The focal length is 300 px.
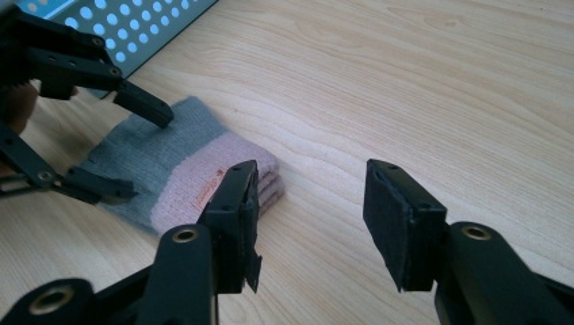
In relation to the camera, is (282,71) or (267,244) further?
(282,71)

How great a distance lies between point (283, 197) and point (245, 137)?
64 mm

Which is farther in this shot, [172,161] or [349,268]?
[172,161]

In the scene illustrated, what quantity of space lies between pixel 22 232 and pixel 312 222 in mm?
229

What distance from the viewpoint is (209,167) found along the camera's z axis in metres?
0.19

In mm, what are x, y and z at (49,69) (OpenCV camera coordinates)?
(-141, -55, 174)

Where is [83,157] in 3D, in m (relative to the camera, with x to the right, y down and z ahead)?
(-0.181, -0.004, 0.260)

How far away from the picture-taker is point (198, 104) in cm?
25.1

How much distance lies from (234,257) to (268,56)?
0.25 meters

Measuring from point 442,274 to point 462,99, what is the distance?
0.20 m

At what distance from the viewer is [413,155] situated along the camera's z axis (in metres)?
0.21

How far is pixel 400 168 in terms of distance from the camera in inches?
3.60

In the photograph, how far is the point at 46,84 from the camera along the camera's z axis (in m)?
0.19

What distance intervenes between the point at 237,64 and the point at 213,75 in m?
0.03

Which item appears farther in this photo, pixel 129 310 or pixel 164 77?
pixel 164 77

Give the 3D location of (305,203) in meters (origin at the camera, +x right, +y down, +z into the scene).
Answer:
(0.013, 0.029, 0.207)

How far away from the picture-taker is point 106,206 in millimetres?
221

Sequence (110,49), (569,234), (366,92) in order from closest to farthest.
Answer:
1. (569,234)
2. (366,92)
3. (110,49)

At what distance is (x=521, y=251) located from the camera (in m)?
0.17

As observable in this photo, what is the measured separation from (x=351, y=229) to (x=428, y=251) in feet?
0.41

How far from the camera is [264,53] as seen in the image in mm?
291

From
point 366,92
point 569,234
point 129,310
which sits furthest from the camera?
point 366,92

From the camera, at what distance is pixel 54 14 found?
0.748 feet
